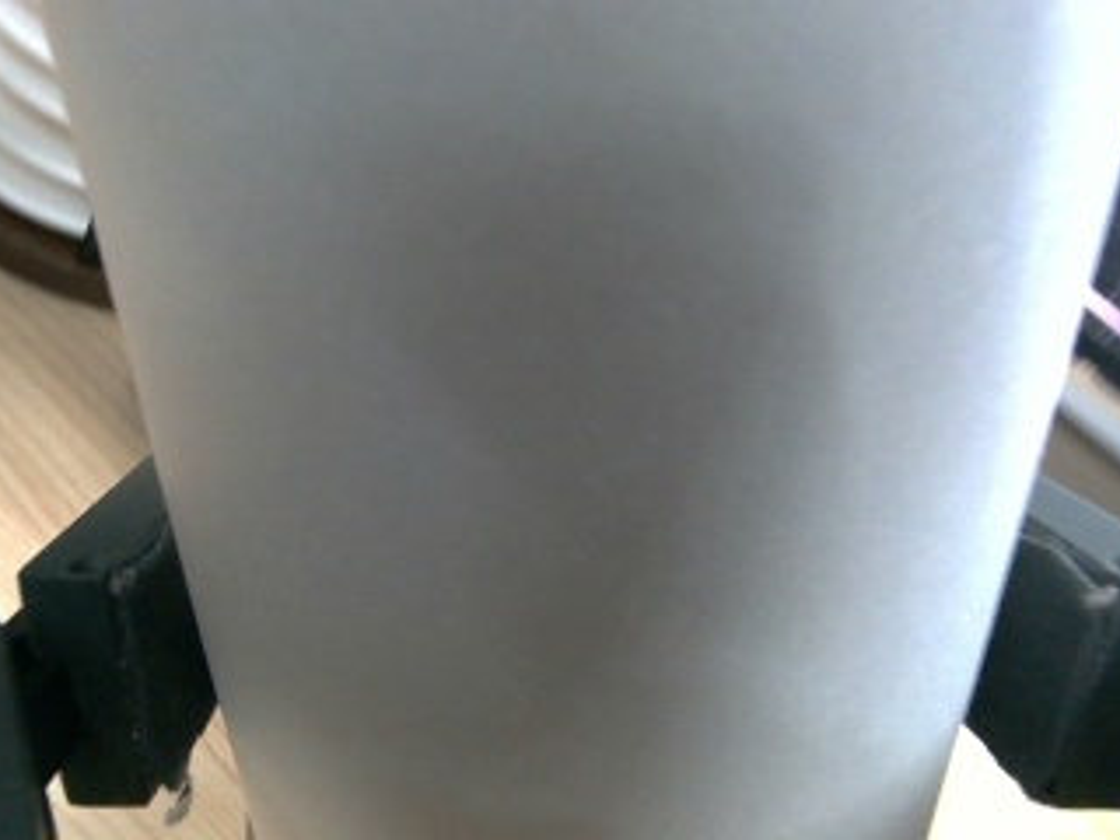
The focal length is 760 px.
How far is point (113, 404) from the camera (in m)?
0.204
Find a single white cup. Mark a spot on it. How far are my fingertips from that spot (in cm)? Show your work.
Where the fingertips would meet: at (561, 464), depth ≈ 11.2 cm
Single white cup: at (603, 390), depth ≈ 4.4 cm
Ahead = object depth − fingertip depth = 4.4 − 11.2 = -6.8 cm
Right of the fingertips ≈ -0.3 cm
Down from the fingertips ≈ -0.8 cm
Straight-line distance = √(ahead² + right² + down²) = √((-6.8)² + (-0.3)² + (-0.8)²) = 6.9 cm
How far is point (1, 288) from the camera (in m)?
0.211
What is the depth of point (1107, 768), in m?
0.068
